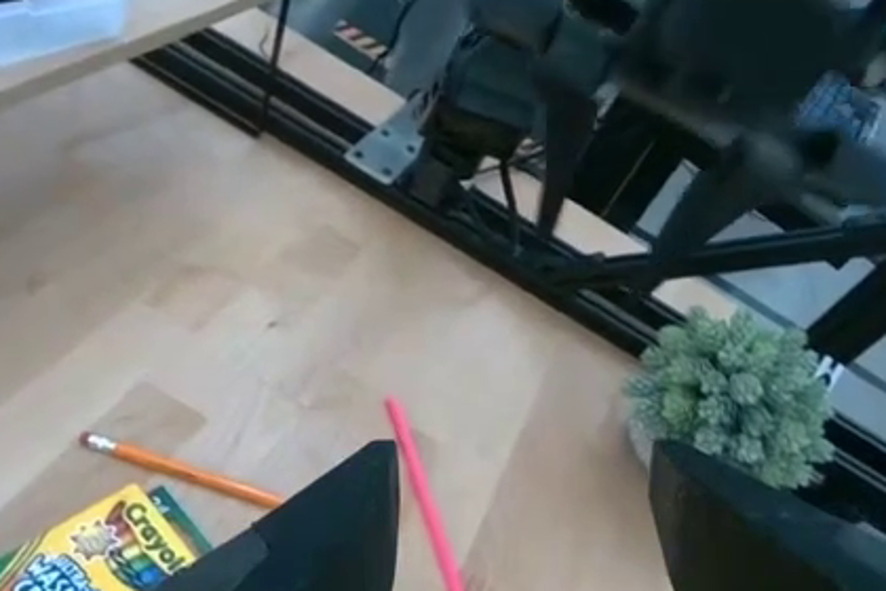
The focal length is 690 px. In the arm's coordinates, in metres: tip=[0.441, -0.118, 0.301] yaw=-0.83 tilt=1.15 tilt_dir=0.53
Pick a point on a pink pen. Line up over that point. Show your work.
Pink pen: pixel (416, 475)
Going straight down, the gripper lands: below the picture
Error right in the picture ≈ 0.083 m
Error up in the picture ≈ 0.195 m
Picture right, in the arm's axes = (cos(yaw), sin(yaw)) = (cos(-0.83), sin(-0.83)) = (0.675, -0.738)
Picture up, in the arm's axes = (-sin(yaw), cos(yaw)) = (0.738, 0.675)
Move = error right × picture right + error up × picture up = 0.083 × (0.675, -0.738) + 0.195 × (0.738, 0.675) = (0.200, 0.070) m
New position = tip + move = (0.441, -0.118) + (0.200, 0.070) = (0.641, -0.048) m
Length of the move = √(0.200² + 0.070²) = 0.212 m
Lined up before moving (within 0.02 m)? 0.212 ≥ 0.02, so no
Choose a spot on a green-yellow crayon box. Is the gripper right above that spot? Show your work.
Green-yellow crayon box: pixel (108, 556)
Going straight down, the gripper lands: below the picture
Error right in the picture ≈ -0.081 m
Error up in the picture ≈ 0.095 m
Picture right, in the arm's axes = (cos(yaw), sin(yaw)) = (cos(-0.83), sin(-0.83)) = (0.675, -0.738)
Picture up, in the arm's axes = (-sin(yaw), cos(yaw)) = (0.738, 0.675)
Move = error right × picture right + error up × picture up = -0.081 × (0.675, -0.738) + 0.095 × (0.738, 0.675) = (0.015, 0.124) m
New position = tip + move = (0.441, -0.118) + (0.015, 0.124) = (0.456, 0.006) m
Length of the move = √(0.015² + 0.124²) = 0.125 m
Lined up (within 0.02 m)? 0.125 ≥ 0.02, so no
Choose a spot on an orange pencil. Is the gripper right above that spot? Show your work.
Orange pencil: pixel (127, 452)
Going straight down, the gripper lands: below the picture
Error right in the picture ≈ -0.092 m
Error up in the picture ≈ 0.166 m
Picture right, in the arm's axes = (cos(yaw), sin(yaw)) = (cos(-0.83), sin(-0.83)) = (0.675, -0.738)
Picture up, in the arm's axes = (-sin(yaw), cos(yaw)) = (0.738, 0.675)
Move = error right × picture right + error up × picture up = -0.092 × (0.675, -0.738) + 0.166 × (0.738, 0.675) = (0.060, 0.180) m
New position = tip + move = (0.441, -0.118) + (0.060, 0.180) = (0.501, 0.062) m
Length of the move = √(0.060² + 0.180²) = 0.190 m
Lined up (within 0.02 m)? 0.190 ≥ 0.02, so no
